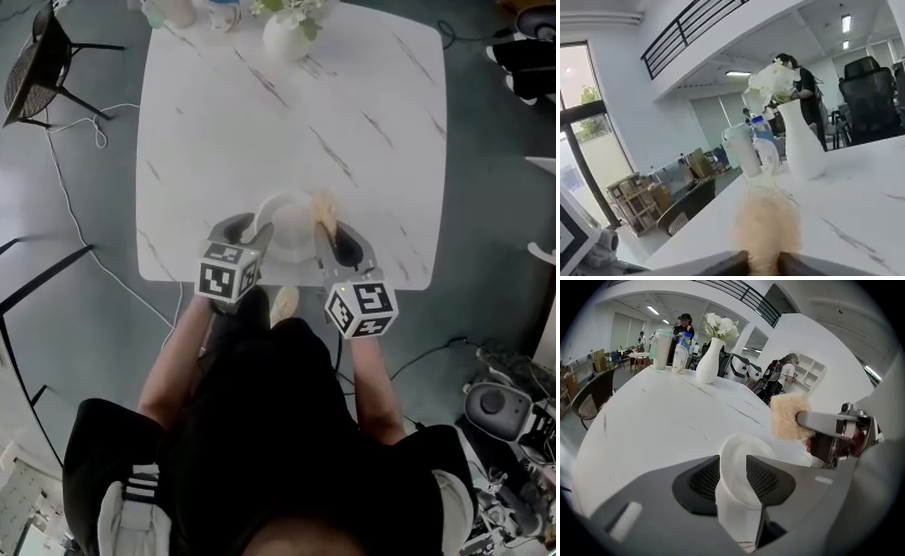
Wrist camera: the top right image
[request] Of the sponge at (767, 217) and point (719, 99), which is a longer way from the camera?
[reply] Point (719, 99)
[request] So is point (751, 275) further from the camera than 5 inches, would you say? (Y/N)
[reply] N
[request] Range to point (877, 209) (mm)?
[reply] 206 millimetres
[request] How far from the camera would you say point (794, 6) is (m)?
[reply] 2.419 metres
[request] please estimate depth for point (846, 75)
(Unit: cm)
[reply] 151.7 centimetres
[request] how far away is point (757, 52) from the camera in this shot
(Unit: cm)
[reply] 424.3 centimetres
